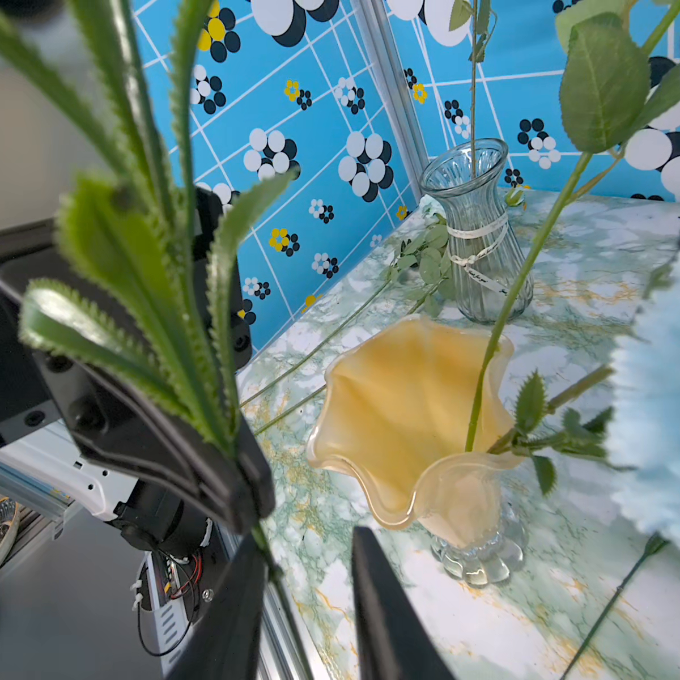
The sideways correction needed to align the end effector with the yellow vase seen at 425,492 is 7 centimetres right.
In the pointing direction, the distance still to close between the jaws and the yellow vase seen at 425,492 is 9 centimetres.
